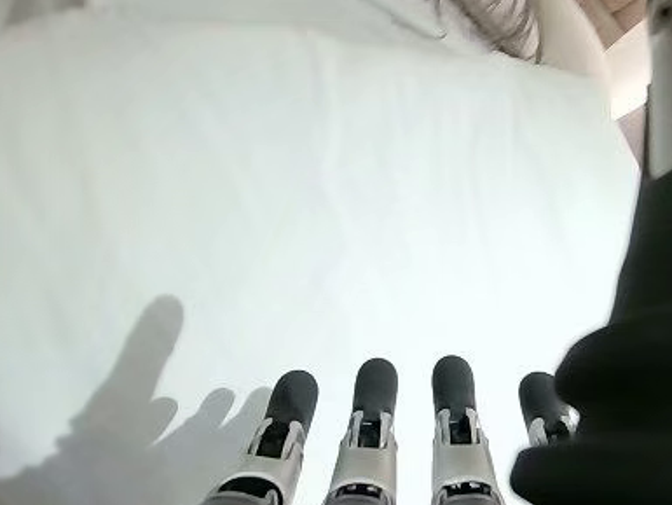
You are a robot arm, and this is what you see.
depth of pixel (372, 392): 13 centimetres
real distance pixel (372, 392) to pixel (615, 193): 72 centimetres
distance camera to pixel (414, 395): 35 centimetres
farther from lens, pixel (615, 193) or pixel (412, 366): pixel (615, 193)
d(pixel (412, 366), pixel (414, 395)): 2 centimetres
